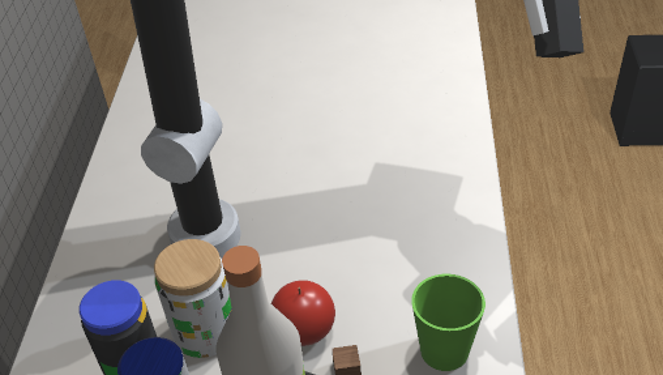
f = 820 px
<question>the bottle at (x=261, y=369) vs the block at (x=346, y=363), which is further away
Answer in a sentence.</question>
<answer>In terms of distance to the camera, between the bottle at (x=261, y=369) and the block at (x=346, y=363) the larger belongs to the block.</answer>
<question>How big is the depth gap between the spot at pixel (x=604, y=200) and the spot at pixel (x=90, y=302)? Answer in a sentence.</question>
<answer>Subtracting the depth of the spot at pixel (x=90, y=302) from that of the spot at pixel (x=604, y=200) gives 131.5 centimetres.</answer>
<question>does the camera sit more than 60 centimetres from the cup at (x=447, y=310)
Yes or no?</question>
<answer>yes</answer>
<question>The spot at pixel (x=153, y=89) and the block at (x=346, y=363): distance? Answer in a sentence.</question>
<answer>The distance of the spot at pixel (x=153, y=89) from the block at (x=346, y=363) is about 36.6 centimetres.</answer>
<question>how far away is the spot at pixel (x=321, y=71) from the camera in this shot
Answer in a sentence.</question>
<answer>The distance from the camera to the spot at pixel (x=321, y=71) is 134.2 centimetres.</answer>
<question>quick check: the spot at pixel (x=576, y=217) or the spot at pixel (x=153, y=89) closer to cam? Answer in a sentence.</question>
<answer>Between the spot at pixel (x=153, y=89) and the spot at pixel (x=576, y=217), the nearer to the camera turns out to be the spot at pixel (x=153, y=89).</answer>
